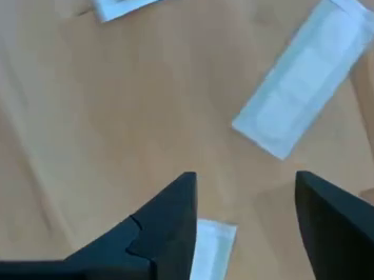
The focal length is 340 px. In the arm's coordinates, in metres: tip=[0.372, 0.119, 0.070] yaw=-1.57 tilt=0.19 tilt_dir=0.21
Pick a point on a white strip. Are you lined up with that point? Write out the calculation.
White strip: pixel (308, 70)
Going straight down, the gripper lands at: (247, 141)
Offset right in the picture ≈ 0.031 m
Offset up in the picture ≈ 0.038 m
Picture right, in the arm's axes = (cos(yaw), sin(yaw)) = (cos(-1.57), sin(-1.57)) = (0.001, -1.000)
Picture up, in the arm's axes = (-sin(yaw), cos(yaw)) = (1.000, 0.001)
Move = offset right · picture right + offset up · picture up = 0.031 · (0.001, -1.000) + 0.038 · (1.000, 0.001) = (0.038, -0.031) m
Target = tip + move = (0.372, 0.119) + (0.038, -0.031) = (0.410, 0.088) m
Distance to move = √(0.038² + (-0.031)²) = 0.049 m
Lined up (within 0.02 m)? 0.049 ≥ 0.02, so no
